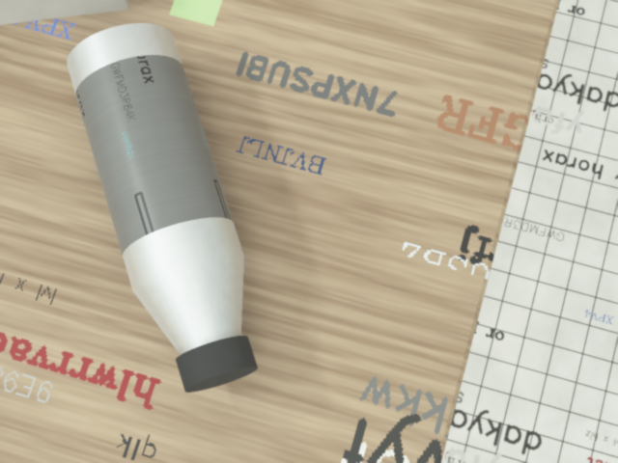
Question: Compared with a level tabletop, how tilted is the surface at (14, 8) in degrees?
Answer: 90

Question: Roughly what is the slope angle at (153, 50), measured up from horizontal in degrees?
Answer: 37

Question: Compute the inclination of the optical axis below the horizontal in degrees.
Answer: 76

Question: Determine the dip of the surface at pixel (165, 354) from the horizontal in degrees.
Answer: 0

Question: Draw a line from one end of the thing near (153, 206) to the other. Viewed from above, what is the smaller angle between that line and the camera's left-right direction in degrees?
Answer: 72

